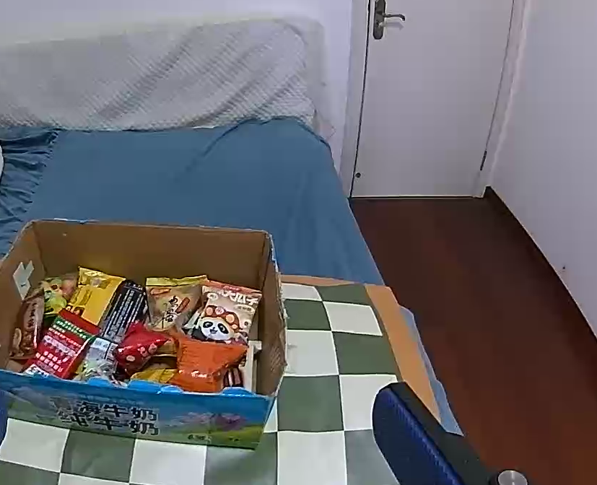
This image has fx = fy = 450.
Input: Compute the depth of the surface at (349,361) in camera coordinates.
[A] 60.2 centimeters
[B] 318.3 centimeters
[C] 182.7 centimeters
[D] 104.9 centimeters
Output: [A]
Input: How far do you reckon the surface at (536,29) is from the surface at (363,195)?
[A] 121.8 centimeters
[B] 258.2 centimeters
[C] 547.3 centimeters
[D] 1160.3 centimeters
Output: [A]
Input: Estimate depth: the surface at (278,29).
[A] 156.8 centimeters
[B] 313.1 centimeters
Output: [A]
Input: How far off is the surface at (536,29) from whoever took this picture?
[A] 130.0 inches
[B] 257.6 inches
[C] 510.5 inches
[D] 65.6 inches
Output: [D]
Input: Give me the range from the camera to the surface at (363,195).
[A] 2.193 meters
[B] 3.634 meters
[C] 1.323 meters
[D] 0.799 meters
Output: [A]
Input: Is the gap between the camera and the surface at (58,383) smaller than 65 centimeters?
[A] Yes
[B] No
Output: [A]
